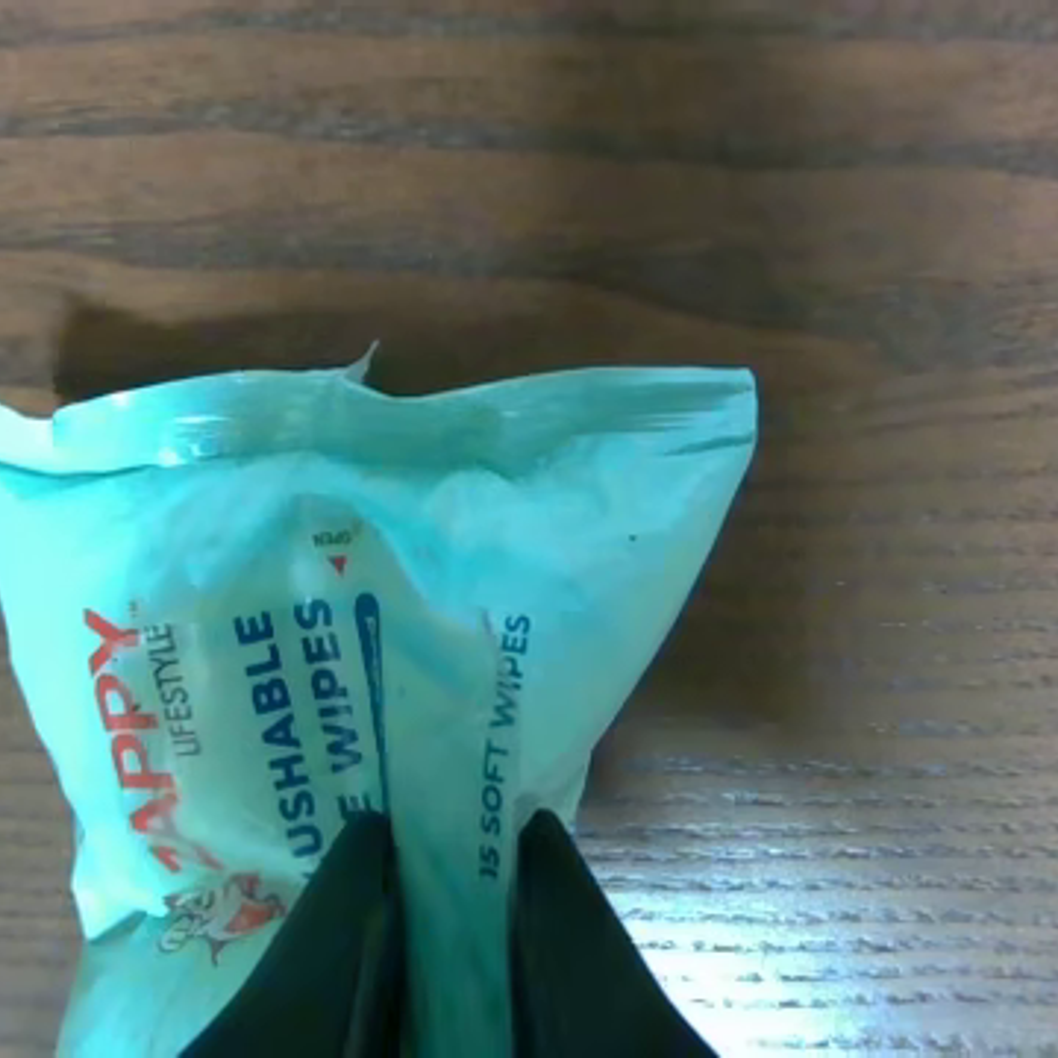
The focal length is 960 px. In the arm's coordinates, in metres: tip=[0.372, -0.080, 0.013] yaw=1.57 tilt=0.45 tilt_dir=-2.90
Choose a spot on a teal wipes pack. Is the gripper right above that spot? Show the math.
Teal wipes pack: at (342, 559)
Going straight down, the gripper lands at: (427, 867)
Error right in the image ≈ -0.011 m
Error up in the image ≈ 0.030 m
Image right, in the arm's axes = (cos(yaw), sin(yaw)) = (cos(1.57), sin(1.57)) = (0.001, 1.000)
Image up, in the arm's axes = (-sin(yaw), cos(yaw)) = (-1.000, 0.001)
Move = error right × image right + error up × image up = -0.011 × (0.001, 1.000) + 0.030 × (-1.000, 0.001) = (-0.030, -0.011) m
Goal = tip + move = (0.372, -0.080) + (-0.030, -0.011) = (0.342, -0.091) m
Length of the move = √((-0.030)² + (-0.011)²) = 0.032 m
Lined up (within 0.02 m)? 0.032 ≥ 0.02, so no
